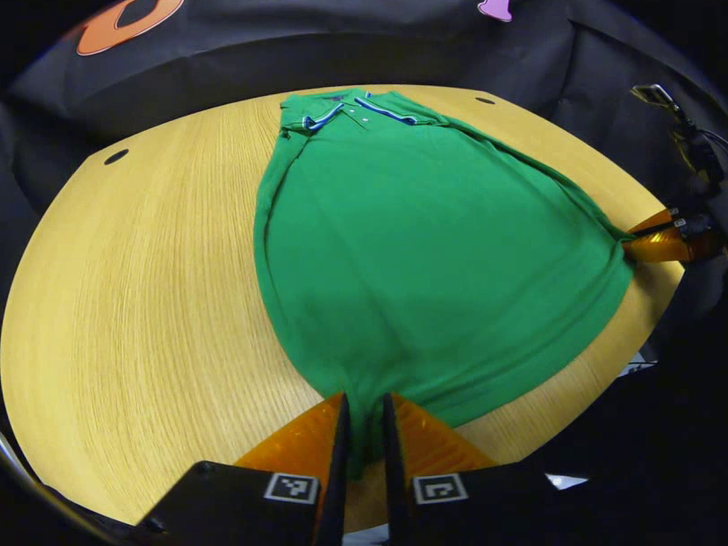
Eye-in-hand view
the surface at x=541, y=300 distance to camera	17 centimetres
est. distance the shirt near x=418, y=255 to the surface at x=258, y=269	11 centimetres
the wooden counter near x=159, y=317 camera range	15 centimetres
Euclidean distance the wooden counter near x=159, y=317 to the surface at x=382, y=432	16 centimetres
distance from camera to the shirt near x=418, y=255	19 centimetres
d(the surface at x=248, y=469, the surface at x=541, y=300)	20 centimetres
the surface at x=393, y=249 camera depth	19 centimetres
depth to the surface at x=258, y=269	18 centimetres
